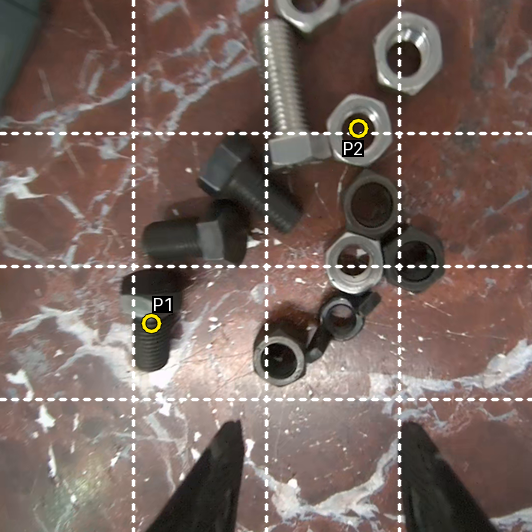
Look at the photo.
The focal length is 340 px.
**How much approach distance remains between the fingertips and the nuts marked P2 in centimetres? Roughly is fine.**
8cm

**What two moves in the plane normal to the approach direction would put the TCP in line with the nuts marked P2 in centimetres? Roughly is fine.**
right by 2cm; up by 6cm

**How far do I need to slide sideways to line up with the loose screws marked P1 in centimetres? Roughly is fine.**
left by 7cm

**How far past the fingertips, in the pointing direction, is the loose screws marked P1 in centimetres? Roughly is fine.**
5cm

